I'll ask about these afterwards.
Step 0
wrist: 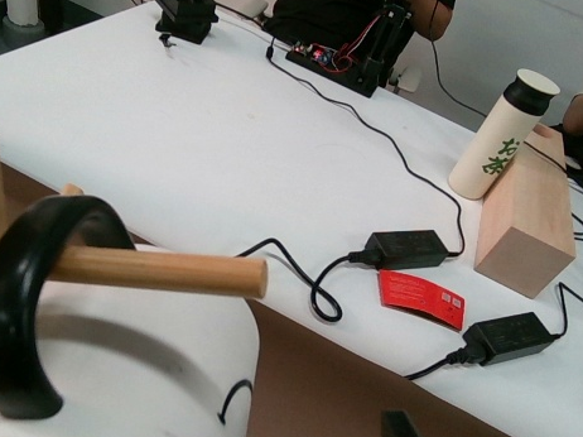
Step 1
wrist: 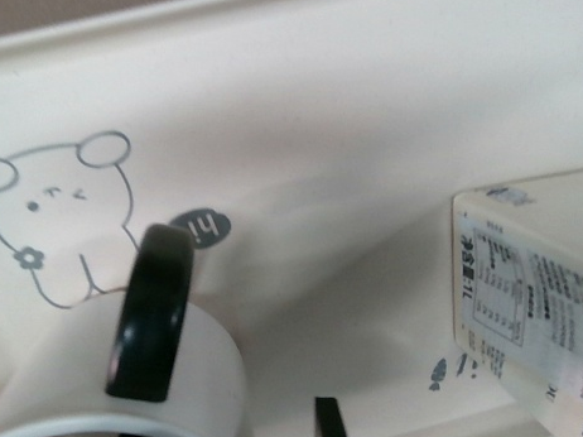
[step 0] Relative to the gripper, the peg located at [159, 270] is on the left.
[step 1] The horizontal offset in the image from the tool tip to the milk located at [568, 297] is 103mm right.
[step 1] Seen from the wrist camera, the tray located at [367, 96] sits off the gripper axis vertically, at 114mm up.
